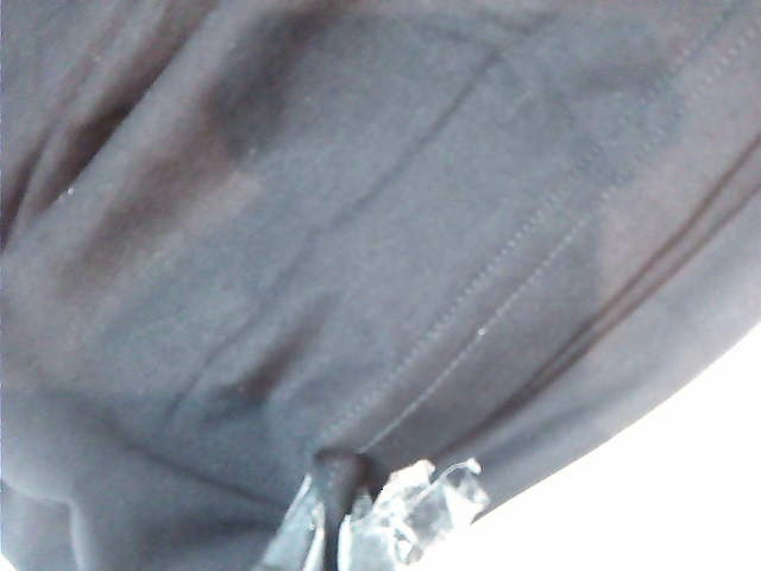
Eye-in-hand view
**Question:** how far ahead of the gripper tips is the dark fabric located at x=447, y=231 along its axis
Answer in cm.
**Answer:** 3.3 centimeters

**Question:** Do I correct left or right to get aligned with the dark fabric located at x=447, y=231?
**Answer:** right

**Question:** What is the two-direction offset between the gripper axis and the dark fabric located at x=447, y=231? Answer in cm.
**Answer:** right 2.0 centimeters / up 3.8 centimeters

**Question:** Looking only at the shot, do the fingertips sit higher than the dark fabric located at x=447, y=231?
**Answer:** no

